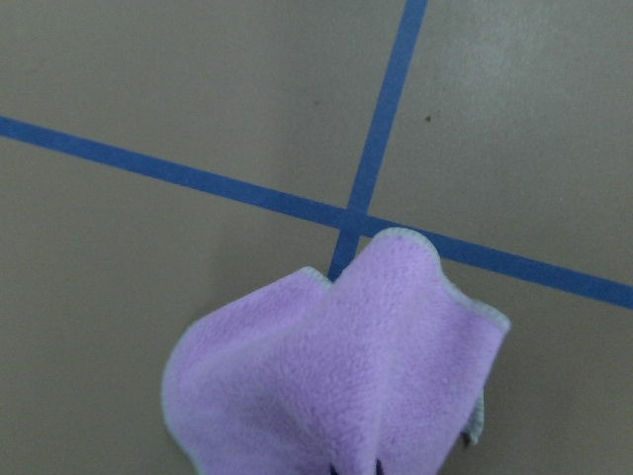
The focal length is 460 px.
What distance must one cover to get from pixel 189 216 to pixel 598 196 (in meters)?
0.17

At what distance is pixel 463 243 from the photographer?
0.19m

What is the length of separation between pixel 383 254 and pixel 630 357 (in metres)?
0.11

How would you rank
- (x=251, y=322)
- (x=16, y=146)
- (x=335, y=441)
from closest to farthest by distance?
1. (x=335, y=441)
2. (x=251, y=322)
3. (x=16, y=146)

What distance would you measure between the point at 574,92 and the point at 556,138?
2.1 cm

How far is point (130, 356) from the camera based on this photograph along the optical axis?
0.20 meters

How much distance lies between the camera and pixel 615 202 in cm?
18.8

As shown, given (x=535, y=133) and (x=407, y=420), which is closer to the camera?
(x=407, y=420)

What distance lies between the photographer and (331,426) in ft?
0.48

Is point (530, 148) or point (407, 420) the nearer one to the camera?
point (407, 420)

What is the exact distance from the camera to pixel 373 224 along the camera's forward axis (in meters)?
0.20

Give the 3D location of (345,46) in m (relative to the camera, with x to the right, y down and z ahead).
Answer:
(0.013, -0.083, 0.200)

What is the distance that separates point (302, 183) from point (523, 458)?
5.78 inches

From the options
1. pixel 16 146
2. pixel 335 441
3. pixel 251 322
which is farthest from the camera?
pixel 16 146

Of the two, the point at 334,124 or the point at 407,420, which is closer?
the point at 407,420

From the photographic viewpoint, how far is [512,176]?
0.630ft

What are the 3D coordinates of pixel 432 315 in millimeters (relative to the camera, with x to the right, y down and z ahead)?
(44, 30, 173)

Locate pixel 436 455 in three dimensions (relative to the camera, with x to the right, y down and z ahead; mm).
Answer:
(42, 77, 159)

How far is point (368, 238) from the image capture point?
19.6 cm

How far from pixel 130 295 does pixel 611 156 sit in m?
0.21

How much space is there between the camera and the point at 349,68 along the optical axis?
0.20 m

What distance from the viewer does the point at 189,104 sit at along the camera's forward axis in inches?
8.07

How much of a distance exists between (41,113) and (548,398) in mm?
256
